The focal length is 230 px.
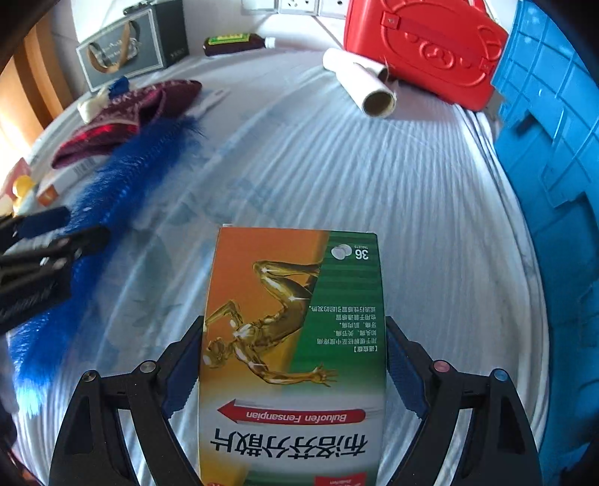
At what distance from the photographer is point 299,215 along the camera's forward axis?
0.533ft

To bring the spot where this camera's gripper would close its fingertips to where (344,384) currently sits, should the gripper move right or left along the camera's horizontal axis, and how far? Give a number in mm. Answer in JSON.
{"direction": "right", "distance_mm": 20}

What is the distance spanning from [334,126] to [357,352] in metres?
0.21

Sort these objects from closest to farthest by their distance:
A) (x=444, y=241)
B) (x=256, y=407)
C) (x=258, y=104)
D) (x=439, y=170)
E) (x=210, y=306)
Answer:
(x=256, y=407), (x=210, y=306), (x=444, y=241), (x=439, y=170), (x=258, y=104)

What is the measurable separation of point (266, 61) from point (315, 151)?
0.29 meters

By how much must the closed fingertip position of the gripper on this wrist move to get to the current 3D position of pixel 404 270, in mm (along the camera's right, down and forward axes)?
(75, -26, 19)

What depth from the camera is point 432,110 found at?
0.875ft

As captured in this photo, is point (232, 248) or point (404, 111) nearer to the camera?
point (232, 248)

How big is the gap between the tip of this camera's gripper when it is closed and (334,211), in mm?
82

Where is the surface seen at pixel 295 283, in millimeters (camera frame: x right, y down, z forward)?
(0, 13, 109)

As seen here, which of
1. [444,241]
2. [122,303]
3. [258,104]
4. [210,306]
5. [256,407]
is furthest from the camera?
[258,104]

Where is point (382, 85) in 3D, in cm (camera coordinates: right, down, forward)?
(10.1, -19.6, 19.8)

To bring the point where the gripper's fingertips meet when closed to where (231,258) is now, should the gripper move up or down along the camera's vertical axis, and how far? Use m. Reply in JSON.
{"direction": "up", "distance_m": 0.035}

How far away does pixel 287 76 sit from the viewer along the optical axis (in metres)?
0.27

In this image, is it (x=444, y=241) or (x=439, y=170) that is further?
(x=439, y=170)

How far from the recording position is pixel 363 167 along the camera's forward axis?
7.41 inches

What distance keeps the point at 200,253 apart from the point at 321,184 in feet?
0.34

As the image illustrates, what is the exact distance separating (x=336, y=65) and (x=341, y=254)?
33.5 centimetres

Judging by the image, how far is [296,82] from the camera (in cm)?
26.1

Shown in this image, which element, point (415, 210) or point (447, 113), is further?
point (447, 113)

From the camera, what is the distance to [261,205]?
16.4 cm

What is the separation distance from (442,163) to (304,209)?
6.98 inches

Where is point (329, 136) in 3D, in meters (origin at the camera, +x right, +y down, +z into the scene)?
(0.034, -0.117, 0.205)

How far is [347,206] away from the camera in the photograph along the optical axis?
0.552 feet

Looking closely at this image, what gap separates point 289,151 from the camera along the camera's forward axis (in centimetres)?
19.1

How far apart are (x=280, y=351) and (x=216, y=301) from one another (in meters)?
0.04

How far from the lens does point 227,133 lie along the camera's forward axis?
0.20 m
